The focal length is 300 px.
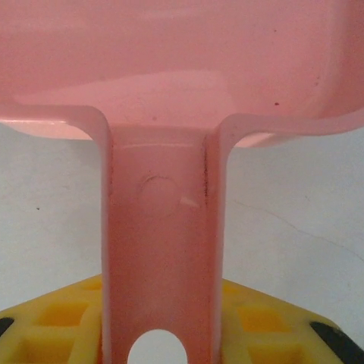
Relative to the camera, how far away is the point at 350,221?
19.0cm

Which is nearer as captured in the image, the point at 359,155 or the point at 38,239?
the point at 38,239

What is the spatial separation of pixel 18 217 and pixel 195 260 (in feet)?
0.42

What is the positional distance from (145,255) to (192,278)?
1.2 centimetres

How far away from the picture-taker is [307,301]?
0.18m

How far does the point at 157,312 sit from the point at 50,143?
0.414ft

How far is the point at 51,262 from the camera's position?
0.525 feet

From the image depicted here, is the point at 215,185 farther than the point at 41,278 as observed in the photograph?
No

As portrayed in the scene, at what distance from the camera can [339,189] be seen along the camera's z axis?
0.19 metres

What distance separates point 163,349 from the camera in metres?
0.17

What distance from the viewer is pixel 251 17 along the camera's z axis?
0.11 meters

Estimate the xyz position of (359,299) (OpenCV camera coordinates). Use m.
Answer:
(0.109, 0.072, 0.191)

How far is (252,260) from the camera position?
179mm

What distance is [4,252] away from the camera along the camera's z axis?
0.16m

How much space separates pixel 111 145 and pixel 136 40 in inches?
2.47

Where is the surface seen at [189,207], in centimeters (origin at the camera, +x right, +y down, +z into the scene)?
(0.2, 0.6, 6.8)

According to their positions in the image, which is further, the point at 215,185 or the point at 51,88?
the point at 51,88

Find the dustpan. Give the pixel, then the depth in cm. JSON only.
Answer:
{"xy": [158, 61], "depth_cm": 10.8}
